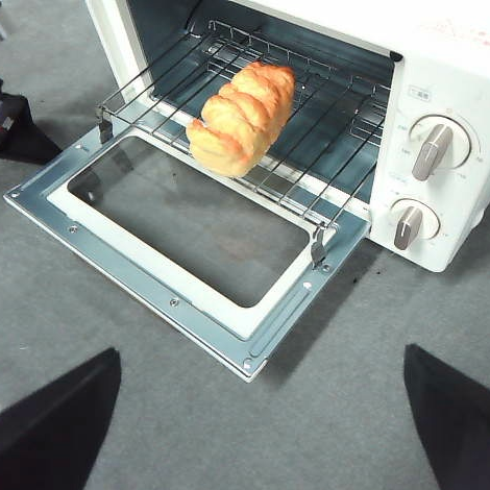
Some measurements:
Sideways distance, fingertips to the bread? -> 1.3 centimeters left to line up with the bread.
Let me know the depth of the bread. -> The camera is 35.5 centimeters from the bread.
